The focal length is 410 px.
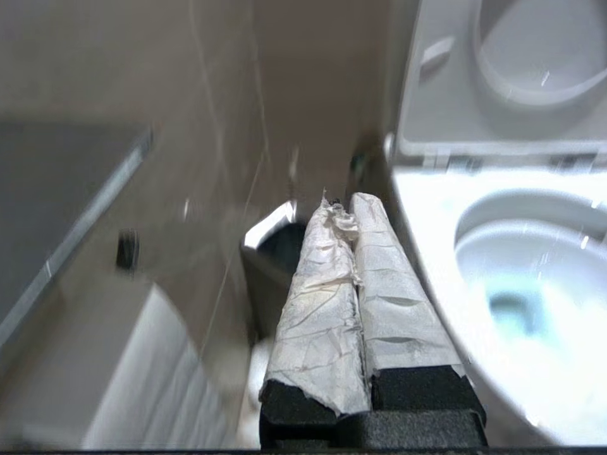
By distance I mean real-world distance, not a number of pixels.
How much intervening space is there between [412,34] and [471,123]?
0.162 metres

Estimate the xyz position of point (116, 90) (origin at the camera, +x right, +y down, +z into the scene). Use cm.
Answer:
(-16.9, -12.4, 37.3)

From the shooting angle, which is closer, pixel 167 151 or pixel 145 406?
pixel 145 406

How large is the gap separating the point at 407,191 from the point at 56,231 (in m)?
0.553

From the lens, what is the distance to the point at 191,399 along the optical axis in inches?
12.36

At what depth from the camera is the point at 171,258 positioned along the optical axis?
50.1cm

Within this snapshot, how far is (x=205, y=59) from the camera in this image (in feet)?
1.976

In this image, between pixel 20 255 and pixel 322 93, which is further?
pixel 322 93

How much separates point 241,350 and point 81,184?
690 millimetres

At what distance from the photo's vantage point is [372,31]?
87.8cm

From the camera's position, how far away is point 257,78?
94.7cm

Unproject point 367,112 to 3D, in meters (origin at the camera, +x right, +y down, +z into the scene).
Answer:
(0.158, -0.283, 1.014)

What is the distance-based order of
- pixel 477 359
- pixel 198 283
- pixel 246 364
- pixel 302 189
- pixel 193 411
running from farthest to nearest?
pixel 302 189 > pixel 246 364 > pixel 198 283 > pixel 477 359 > pixel 193 411

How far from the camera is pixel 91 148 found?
0.213 metres

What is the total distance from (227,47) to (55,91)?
1.531 feet

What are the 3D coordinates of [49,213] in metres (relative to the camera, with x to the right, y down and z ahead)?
(-0.109, -0.006, 0.177)

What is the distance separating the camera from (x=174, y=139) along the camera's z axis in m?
0.503

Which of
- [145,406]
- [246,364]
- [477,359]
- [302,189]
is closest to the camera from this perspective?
[145,406]

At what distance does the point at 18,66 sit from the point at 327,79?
0.774 meters

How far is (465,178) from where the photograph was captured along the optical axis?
66.7 centimetres

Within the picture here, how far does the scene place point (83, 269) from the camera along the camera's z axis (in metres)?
0.332

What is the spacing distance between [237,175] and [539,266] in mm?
568
